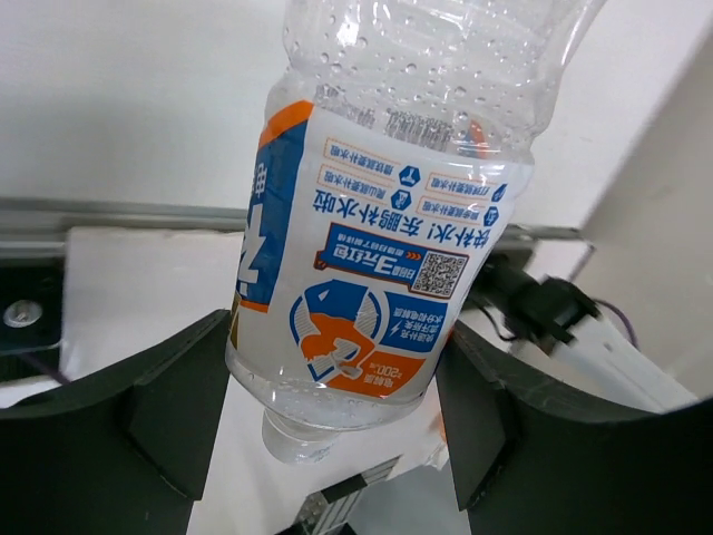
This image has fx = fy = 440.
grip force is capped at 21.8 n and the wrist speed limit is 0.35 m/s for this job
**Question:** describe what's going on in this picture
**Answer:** two dark gripper fingers are holding an upside-down clear plastic bottle with a white, blue and orange label, with white surfaces and some blurry equipment behind it.

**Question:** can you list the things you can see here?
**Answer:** a labelled plastic bottle, two dark gripper fingers, white surfaces, a metal rail, and some black and white equipment with cables in the background.

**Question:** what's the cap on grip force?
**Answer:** 21.8 n

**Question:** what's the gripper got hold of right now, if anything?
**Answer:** a clear plastic bottle

**Question:** In terms of distance to the camera, which is greater: pixel <379, 41> or pixel <36, 212>?
**Answer:** pixel <36, 212>

